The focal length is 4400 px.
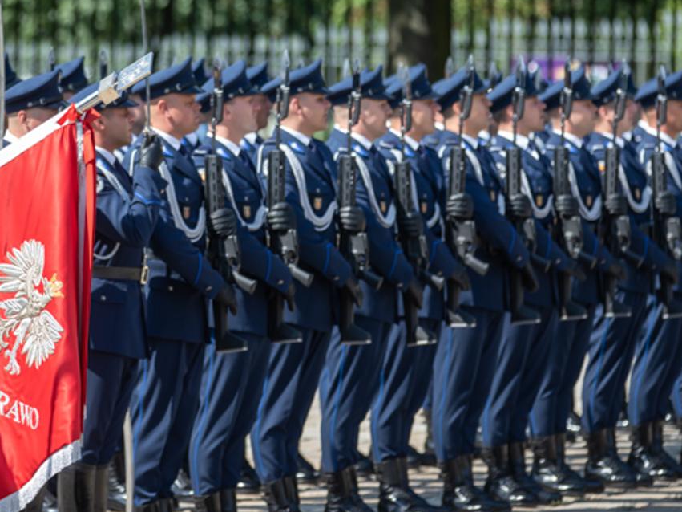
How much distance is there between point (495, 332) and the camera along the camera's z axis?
66.0 feet

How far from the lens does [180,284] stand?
16.3 m

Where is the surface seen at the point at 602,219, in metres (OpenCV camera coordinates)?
(1.27, -0.18, 21.38)

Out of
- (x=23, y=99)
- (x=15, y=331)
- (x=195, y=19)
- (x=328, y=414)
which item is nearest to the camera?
(x=15, y=331)

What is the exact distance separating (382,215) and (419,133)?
4.03 feet

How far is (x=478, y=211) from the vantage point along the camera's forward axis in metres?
19.6

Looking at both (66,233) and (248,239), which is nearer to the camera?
(66,233)

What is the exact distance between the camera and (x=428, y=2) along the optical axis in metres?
38.2

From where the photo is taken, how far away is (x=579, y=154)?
21.3 metres

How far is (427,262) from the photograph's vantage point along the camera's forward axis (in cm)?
1890

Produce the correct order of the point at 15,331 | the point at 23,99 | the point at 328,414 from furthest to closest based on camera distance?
1. the point at 328,414
2. the point at 23,99
3. the point at 15,331

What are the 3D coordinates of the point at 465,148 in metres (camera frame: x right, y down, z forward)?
(0.57, -0.49, 20.05)

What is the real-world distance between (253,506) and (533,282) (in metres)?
1.61

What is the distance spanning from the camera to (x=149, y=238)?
1557cm

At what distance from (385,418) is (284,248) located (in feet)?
6.81

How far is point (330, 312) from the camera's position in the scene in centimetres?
1788

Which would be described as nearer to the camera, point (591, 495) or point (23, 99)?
point (23, 99)

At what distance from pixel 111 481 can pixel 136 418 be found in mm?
3424

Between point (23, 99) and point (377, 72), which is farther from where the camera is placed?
point (377, 72)

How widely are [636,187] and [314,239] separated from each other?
4.32 metres

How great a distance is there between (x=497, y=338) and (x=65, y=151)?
267 inches

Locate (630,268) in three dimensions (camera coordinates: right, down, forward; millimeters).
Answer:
(1409, 60, 21472)

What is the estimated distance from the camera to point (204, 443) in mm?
16856
